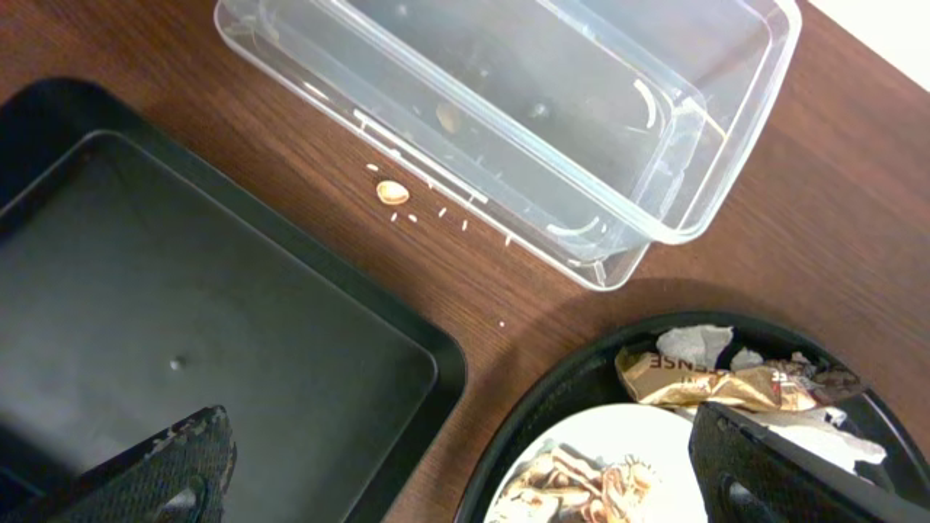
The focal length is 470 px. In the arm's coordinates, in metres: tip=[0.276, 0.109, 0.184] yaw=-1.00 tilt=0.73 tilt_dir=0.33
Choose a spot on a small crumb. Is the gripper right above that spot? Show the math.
Small crumb: at (390, 191)
Going straight down, the gripper lands at: (395, 397)
Error right in the picture ≈ -0.009 m
Error up in the picture ≈ 0.128 m
Picture right, in the arm's axes = (cos(yaw), sin(yaw)) = (cos(-1.00), sin(-1.00)) = (0.540, -0.841)
Picture up, in the arm's axes = (-sin(yaw), cos(yaw)) = (0.841, 0.540)
Move = error right · picture right + error up · picture up = -0.009 · (0.540, -0.841) + 0.128 · (0.841, 0.540) = (0.103, 0.077) m
Goal = tip + move = (0.276, 0.109) + (0.103, 0.077) = (0.379, 0.186) m
Length of the move = √(0.103² + 0.077²) = 0.129 m
Lined up (within 0.02 m)? 0.129 ≥ 0.02, so no
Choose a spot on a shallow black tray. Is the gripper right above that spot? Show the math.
Shallow black tray: at (189, 320)
Going straight down, the gripper lands at: (395, 397)
Error right in the picture ≈ -0.117 m
Error up in the picture ≈ 0.040 m
Picture right, in the arm's axes = (cos(yaw), sin(yaw)) = (cos(-1.00), sin(-1.00)) = (0.540, -0.841)
Picture up, in the arm's axes = (-sin(yaw), cos(yaw)) = (0.841, 0.540)
Move = error right · picture right + error up · picture up = -0.117 · (0.540, -0.841) + 0.040 · (0.841, 0.540) = (-0.030, 0.120) m
Goal = tip + move = (0.276, 0.109) + (-0.030, 0.120) = (0.246, 0.229) m
Length of the move = √((-0.030)² + 0.120²) = 0.124 m
Lined up (within 0.02 m)? 0.124 ≥ 0.02, so no
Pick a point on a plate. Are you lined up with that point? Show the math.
Plate: at (611, 465)
Going straight down, the gripper lands at: (395, 397)
Error right in the picture ≈ 0.132 m
Error up in the picture ≈ -0.041 m
Picture right, in the arm's axes = (cos(yaw), sin(yaw)) = (cos(-1.00), sin(-1.00)) = (0.540, -0.841)
Picture up, in the arm's axes = (-sin(yaw), cos(yaw)) = (0.841, 0.540)
Move = error right · picture right + error up · picture up = 0.132 · (0.540, -0.841) + (-0.041) · (0.841, 0.540) = (0.037, -0.133) m
Goal = tip + move = (0.276, 0.109) + (0.037, -0.133) = (0.313, -0.024) m
Length of the move = √(0.037² + (-0.133)²) = 0.138 m
Lined up (within 0.02 m)? 0.138 ≥ 0.02, so no
